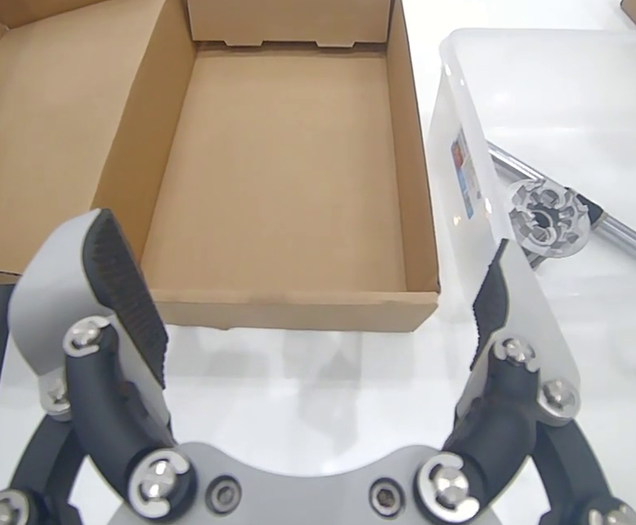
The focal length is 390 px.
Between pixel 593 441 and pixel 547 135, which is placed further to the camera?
pixel 547 135

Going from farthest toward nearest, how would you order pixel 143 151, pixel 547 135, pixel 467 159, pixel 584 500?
pixel 547 135, pixel 143 151, pixel 467 159, pixel 584 500

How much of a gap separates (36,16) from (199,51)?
0.512 feet

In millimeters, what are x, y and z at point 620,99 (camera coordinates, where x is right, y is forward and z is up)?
(262, 340, 140)

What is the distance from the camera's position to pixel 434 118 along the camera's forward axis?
322mm

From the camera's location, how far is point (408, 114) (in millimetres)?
295

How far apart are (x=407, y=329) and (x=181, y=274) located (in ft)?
0.552

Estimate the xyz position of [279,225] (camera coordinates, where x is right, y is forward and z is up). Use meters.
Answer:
(-0.030, 0.311, 0.030)

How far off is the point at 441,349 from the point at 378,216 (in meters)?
0.108

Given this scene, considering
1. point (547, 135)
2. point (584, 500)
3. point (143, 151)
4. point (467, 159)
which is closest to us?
point (584, 500)

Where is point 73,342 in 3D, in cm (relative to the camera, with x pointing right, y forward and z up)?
(-5.4, 8.3, -1.8)

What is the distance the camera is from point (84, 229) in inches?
3.67

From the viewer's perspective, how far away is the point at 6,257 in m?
0.237

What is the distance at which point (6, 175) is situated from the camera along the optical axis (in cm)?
26.4

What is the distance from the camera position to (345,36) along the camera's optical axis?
0.358 m

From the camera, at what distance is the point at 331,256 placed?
0.992 ft

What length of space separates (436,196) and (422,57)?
16.9 cm

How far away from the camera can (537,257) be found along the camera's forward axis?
263 millimetres

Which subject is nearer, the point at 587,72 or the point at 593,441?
the point at 593,441

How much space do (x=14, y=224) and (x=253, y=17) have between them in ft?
0.874

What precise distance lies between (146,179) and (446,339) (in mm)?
256

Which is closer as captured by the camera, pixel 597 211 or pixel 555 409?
pixel 555 409

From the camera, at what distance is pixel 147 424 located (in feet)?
0.258
